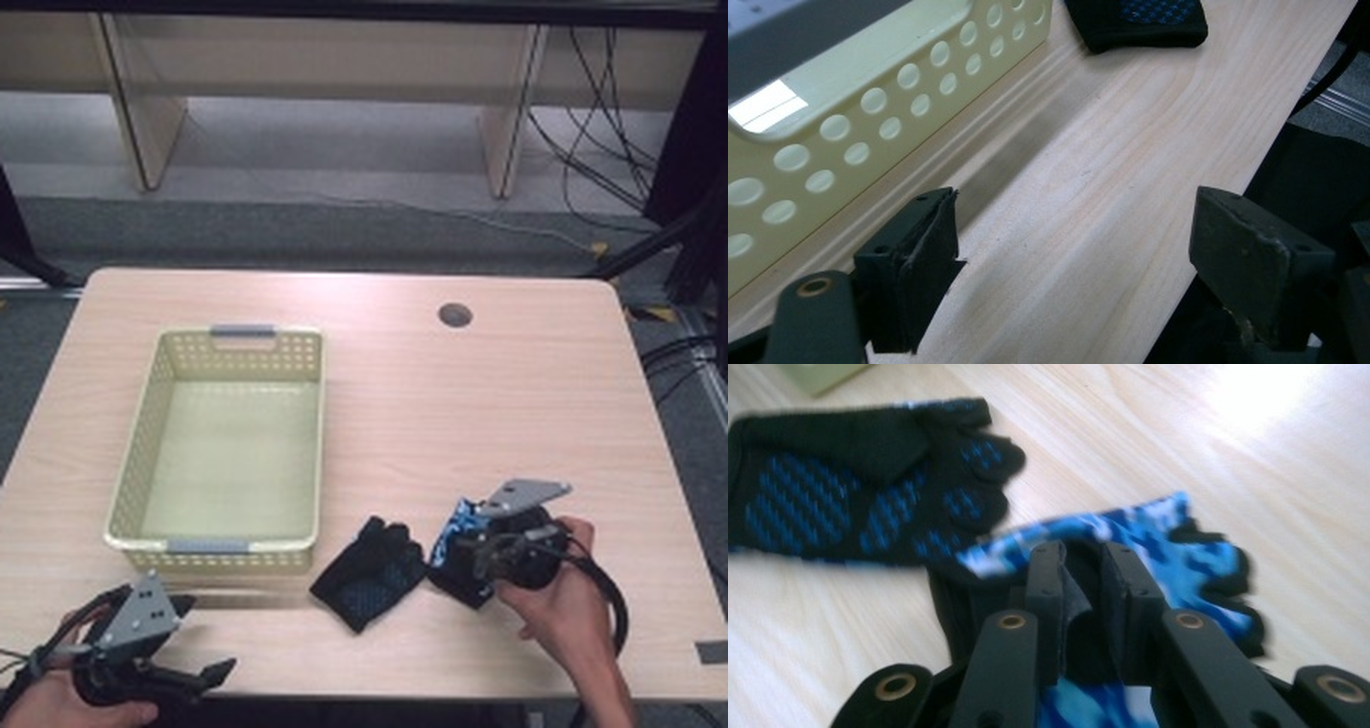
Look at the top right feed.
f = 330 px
Tell me the distance between pixel (x=882, y=263) and the basket at (x=880, y=99).
Answer:
2.8 inches
How far away from the viewer does the basket at (x=880, y=99) sit?
Answer:
4.5 inches
Am I right that pixel (x=1160, y=155) is closer to the camera than pixel (x=1242, y=85), or not? Reply YES or NO.
Answer:
YES
Give me the range from the camera to pixel (x=1019, y=261).
Answer:
4.8 inches
